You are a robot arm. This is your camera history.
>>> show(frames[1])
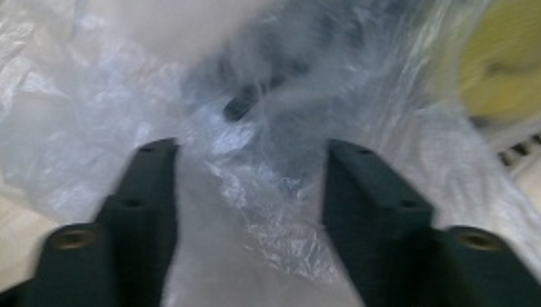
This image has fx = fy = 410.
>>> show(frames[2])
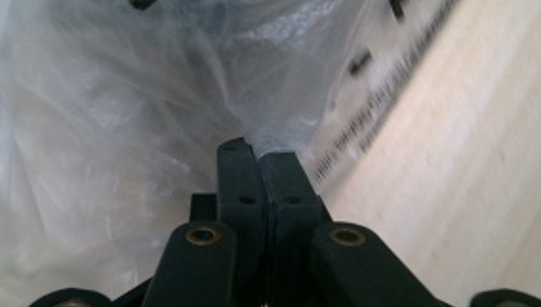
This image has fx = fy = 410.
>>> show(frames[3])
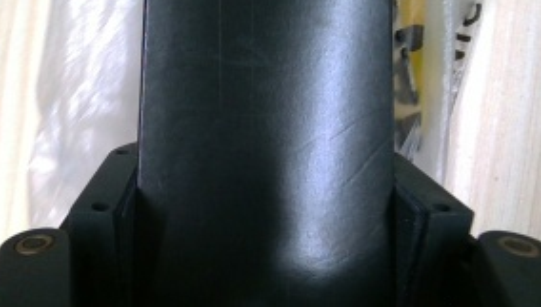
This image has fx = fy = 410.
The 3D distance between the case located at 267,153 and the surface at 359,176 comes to two centimetres.
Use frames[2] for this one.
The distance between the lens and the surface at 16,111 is twelve centimetres.
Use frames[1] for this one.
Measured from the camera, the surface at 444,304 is seven centimetres away.
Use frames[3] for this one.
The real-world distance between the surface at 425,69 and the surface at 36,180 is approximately eighteen centimetres.
